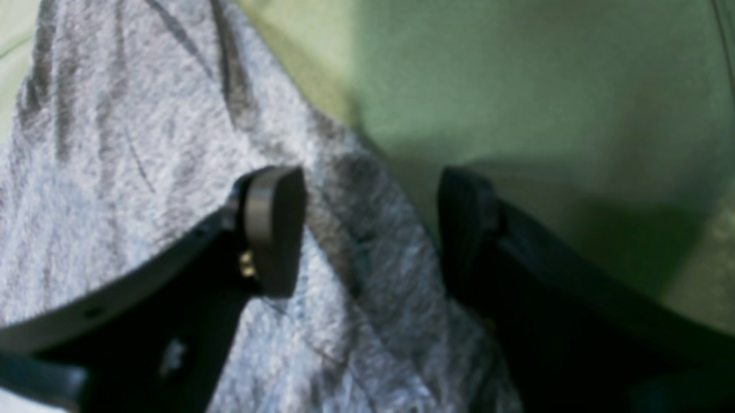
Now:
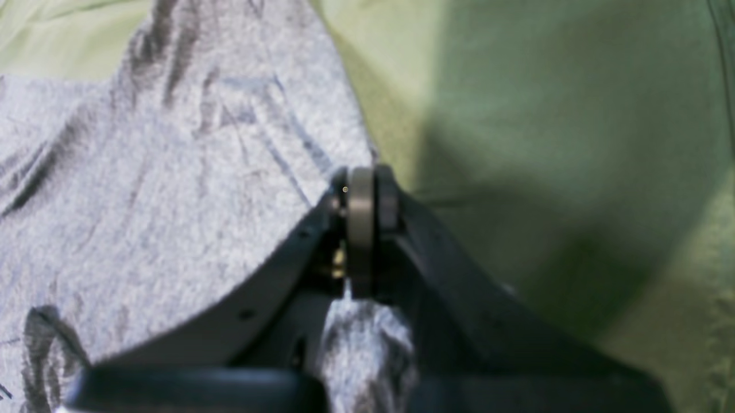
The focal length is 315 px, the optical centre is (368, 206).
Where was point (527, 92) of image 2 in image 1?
[472, 85]
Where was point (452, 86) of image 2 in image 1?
[376, 90]
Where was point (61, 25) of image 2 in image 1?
out of view
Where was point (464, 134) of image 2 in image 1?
[400, 154]
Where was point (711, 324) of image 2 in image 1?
hidden
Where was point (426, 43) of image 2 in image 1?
[338, 35]
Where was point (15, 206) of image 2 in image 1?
out of view
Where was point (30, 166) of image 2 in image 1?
out of view
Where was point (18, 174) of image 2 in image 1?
out of view
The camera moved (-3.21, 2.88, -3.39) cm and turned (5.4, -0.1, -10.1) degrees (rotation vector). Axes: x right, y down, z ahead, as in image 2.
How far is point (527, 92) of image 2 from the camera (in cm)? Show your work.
In image 1: (472, 85)
Lens distortion: small
Corrected for the turn = (472, 85) rotated by (-5.4, 0.1, 10.1) degrees = (486, 137)
Disparity in y = 137 - 92 = 45 px
Pixels from centre = 137 - 206 = -69 px
Depth = (focal length · move down - pixels from centre · move ahead) / disparity = (315 · 2.88 - (-69) · (-3.39)) / 45 = (907.2 - 233.91) / 45 = 673.29 / 45 = 15.0 cm
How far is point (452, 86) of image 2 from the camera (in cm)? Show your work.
In image 1: (376, 90)
Lens distortion: small
Corrected for the turn = (376, 90) rotated by (-5.4, 0.1, 10.1) degrees = (393, 126)
Disparity in x = 393 - 452 = -59 px
Pixels from centre = 393 - 368 = 25 px
Depth = (focal length · move right - pixels from centre · move ahead) / disparity = (315 · (-3.21) - 25 · (-3.39)) / (-59) = (-1011.15 - (-84.75)) / (-59) = -926.4 / (-59) = 15.7 cm
